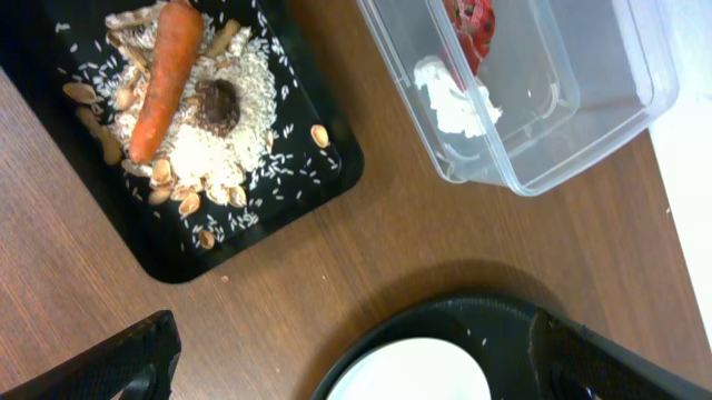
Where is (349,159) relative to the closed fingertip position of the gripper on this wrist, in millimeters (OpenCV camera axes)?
(-5, -70, 219)

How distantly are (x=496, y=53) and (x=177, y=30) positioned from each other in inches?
11.49

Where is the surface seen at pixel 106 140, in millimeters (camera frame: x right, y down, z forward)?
(-193, -47, 275)

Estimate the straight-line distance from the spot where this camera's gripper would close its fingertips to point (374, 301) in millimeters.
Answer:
267

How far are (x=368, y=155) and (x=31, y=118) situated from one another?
0.26 m

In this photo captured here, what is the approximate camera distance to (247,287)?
1.045 feet

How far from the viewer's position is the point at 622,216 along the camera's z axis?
0.44 metres

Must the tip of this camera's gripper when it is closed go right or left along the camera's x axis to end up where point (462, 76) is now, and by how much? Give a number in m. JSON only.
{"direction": "right", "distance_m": 0.074}

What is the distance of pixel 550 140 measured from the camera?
356 mm

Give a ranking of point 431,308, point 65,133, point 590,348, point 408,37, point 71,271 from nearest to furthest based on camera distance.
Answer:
point 590,348
point 65,133
point 71,271
point 408,37
point 431,308

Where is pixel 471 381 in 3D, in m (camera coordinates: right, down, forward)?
(0.120, 0.191, 0.380)

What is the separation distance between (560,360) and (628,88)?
35.2 centimetres

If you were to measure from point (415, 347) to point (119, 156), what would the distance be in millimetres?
312

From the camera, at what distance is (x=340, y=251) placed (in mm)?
340

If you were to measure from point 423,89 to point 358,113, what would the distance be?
2.54 inches

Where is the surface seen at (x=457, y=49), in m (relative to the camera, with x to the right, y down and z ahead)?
(0.068, -0.103, 0.245)

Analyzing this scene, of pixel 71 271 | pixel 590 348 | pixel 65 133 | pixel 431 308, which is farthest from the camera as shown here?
pixel 431 308

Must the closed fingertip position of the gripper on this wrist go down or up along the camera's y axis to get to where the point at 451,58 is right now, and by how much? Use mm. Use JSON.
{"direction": "up", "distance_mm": 132}

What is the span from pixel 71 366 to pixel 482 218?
1.200ft

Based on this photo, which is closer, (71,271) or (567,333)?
(567,333)

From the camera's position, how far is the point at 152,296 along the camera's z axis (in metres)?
0.30

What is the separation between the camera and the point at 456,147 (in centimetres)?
35.5

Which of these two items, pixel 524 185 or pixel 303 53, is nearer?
pixel 524 185

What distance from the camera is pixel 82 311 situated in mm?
284

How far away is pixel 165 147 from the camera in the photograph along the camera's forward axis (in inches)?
10.99

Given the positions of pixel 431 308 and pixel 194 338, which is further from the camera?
pixel 431 308

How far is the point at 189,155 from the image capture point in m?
0.28
